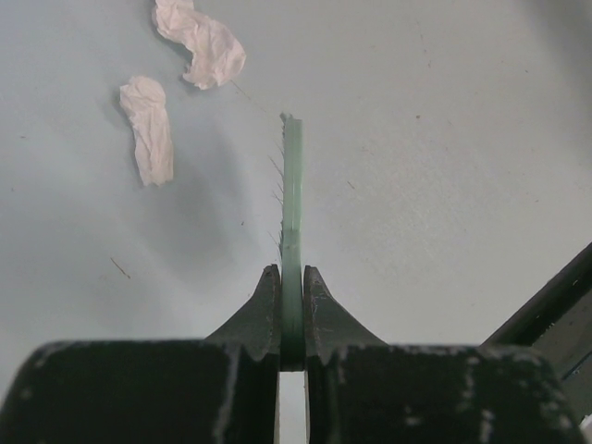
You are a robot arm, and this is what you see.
**Question:** how far away is the spot at (401, 19) from the camera in this shot
**Answer:** About 378 millimeters

**Question:** What's the distance from my viewpoint to the spot at (157, 182)?
**Answer:** About 343 millimeters

**Question:** Out of the spot at (70, 166) and the spot at (402, 99), which one is the farther away?
**Answer:** The spot at (402, 99)

